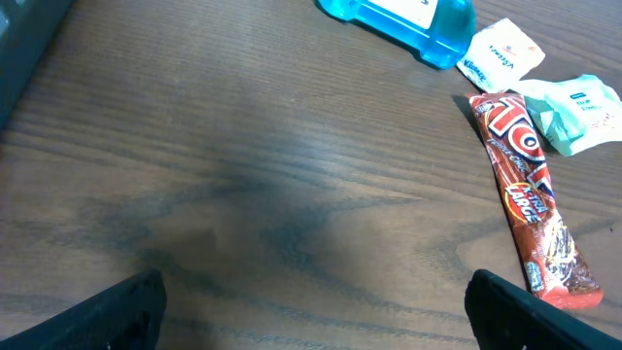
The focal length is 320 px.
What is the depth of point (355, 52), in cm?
26.2
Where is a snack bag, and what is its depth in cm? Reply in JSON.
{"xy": [562, 283], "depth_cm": 21.4}
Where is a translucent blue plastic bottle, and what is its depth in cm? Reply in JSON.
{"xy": [431, 24], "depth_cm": 25.5}
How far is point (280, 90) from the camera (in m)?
0.227
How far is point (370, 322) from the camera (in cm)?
18.4
